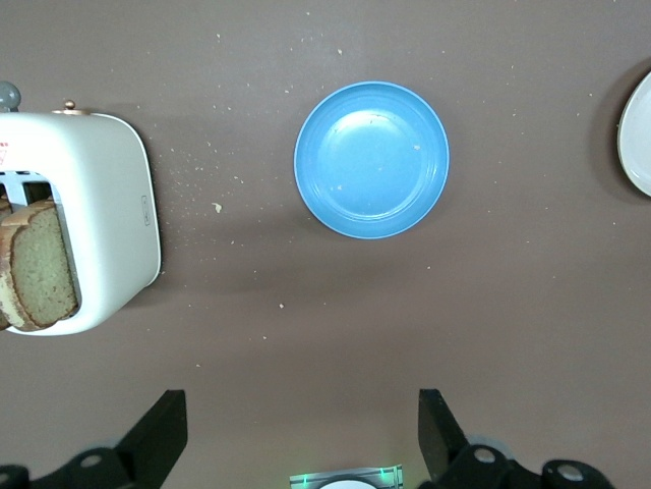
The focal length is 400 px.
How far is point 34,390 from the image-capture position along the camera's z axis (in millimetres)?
607

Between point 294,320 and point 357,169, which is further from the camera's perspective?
point 294,320

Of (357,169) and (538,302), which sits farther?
(538,302)

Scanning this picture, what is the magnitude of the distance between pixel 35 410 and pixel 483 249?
0.735 m

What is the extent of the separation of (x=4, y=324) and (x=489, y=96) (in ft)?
1.936

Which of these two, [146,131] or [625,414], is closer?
[146,131]

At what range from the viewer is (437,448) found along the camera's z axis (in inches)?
4.77

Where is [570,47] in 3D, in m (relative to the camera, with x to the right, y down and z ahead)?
(0.305, -0.254, 0.493)

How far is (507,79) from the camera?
502 millimetres

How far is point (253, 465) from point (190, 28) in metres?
0.662

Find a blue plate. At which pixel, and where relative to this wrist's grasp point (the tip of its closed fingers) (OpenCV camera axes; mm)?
[371, 159], offset (67, -180, 356)

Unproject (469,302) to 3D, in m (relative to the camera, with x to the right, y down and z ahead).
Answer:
(0.211, 0.080, 0.591)

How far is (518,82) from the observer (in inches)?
19.80

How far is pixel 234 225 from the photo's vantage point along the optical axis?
544 millimetres

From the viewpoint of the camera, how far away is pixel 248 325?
0.589 metres

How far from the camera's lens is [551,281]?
0.587 metres

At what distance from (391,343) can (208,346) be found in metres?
0.279

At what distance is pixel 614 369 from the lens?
0.636 m
